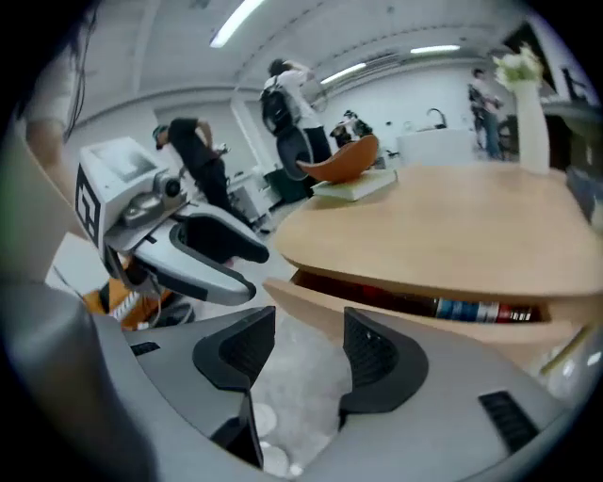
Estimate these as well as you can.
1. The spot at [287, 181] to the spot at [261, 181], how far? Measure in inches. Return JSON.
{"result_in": 29.5}
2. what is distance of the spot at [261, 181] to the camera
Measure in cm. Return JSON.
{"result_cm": 271.0}
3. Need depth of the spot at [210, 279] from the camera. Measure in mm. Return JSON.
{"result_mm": 88}
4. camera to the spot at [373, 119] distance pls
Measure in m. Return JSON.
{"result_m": 2.970}
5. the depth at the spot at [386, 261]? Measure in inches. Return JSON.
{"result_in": 5.2}
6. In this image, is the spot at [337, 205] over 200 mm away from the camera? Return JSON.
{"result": true}
